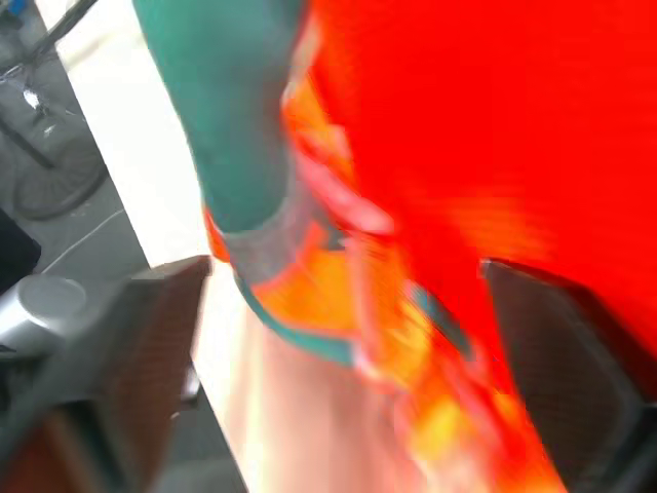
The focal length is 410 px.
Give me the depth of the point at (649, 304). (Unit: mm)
69 mm
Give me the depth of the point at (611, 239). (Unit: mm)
77 mm
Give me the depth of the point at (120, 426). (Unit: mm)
62 mm
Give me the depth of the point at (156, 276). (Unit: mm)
77 mm
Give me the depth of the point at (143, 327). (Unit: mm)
67 mm
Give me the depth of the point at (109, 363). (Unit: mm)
61 mm
